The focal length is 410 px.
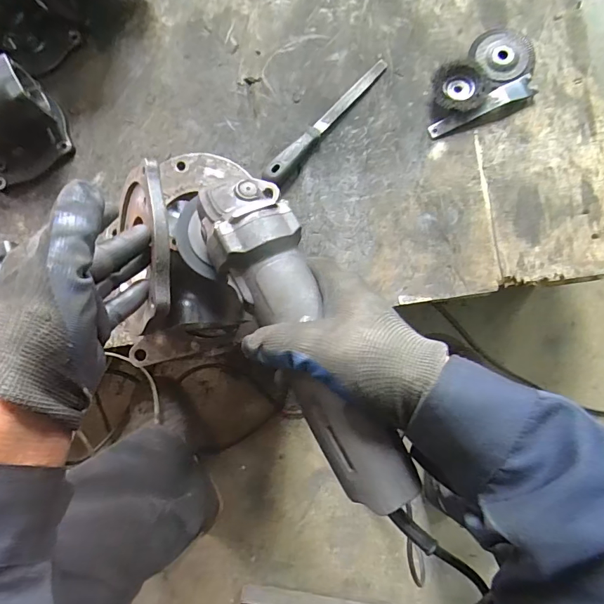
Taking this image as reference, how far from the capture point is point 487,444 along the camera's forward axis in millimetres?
220

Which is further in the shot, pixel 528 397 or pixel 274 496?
pixel 274 496

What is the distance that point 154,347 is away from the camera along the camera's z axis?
18.08 inches

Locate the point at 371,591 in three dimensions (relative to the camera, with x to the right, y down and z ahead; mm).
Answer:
(117, 490, 701)

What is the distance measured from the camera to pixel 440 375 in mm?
232

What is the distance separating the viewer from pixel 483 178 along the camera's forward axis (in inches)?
24.30

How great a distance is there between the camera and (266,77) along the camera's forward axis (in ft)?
2.177

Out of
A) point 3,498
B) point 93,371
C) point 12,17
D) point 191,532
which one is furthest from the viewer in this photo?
point 12,17

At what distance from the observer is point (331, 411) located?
10.83 inches

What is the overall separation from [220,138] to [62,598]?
1.926 ft

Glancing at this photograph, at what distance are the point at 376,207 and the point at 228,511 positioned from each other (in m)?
0.560

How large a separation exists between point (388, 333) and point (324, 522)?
574 mm

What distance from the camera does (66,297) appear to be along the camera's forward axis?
225 mm

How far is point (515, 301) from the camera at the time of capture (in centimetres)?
73.0

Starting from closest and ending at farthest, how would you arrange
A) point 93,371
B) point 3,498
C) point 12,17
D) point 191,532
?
1. point 3,498
2. point 93,371
3. point 191,532
4. point 12,17

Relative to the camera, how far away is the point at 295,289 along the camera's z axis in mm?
289

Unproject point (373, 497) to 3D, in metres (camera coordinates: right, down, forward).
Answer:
(0.045, 0.123, 0.262)

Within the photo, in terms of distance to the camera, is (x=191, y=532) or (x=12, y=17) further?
(x=12, y=17)

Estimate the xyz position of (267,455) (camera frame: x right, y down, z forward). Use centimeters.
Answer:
(-6.1, 26.8, 72.5)

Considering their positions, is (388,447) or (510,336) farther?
(510,336)

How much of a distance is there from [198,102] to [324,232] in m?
0.294

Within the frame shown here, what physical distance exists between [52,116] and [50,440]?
23.32 inches

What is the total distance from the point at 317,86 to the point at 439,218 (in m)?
0.285
